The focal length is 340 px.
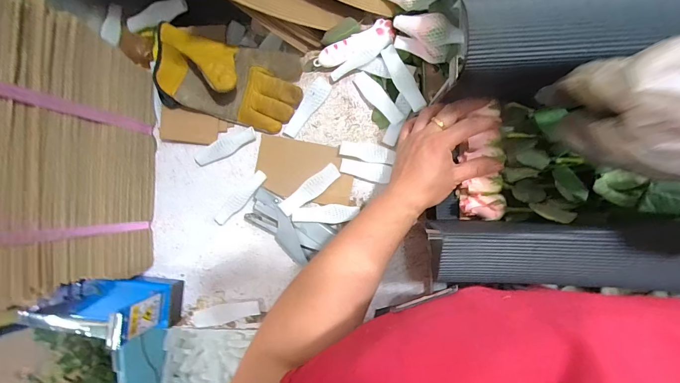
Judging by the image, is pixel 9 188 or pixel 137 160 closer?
pixel 9 188

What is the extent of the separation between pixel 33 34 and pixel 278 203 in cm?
29.1

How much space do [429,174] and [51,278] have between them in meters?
0.390

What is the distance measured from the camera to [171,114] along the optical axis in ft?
1.595

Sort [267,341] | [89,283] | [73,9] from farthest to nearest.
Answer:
[89,283] > [73,9] > [267,341]

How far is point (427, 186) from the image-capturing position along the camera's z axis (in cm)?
36.2

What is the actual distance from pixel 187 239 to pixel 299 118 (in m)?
0.237

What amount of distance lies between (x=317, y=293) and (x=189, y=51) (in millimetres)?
340

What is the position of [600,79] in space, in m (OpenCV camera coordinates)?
(0.170, -0.073, 0.225)

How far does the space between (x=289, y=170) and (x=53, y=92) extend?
0.264 meters

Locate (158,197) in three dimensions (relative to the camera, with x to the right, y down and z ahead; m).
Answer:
(-0.267, 0.008, 0.505)

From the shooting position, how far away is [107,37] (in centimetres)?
46.8

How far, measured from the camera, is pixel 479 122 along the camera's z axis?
0.365 meters

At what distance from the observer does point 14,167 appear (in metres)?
0.305

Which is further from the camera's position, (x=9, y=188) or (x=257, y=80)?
(x=257, y=80)

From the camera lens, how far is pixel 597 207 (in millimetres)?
355

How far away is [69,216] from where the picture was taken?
359 mm

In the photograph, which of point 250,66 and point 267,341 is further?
point 250,66

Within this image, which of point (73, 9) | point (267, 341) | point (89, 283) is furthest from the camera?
point (89, 283)

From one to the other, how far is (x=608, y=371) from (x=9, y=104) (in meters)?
0.451

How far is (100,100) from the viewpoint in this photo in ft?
1.297

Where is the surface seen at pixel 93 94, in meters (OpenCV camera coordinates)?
(-0.276, -0.109, 0.386)

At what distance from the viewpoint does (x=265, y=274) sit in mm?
483
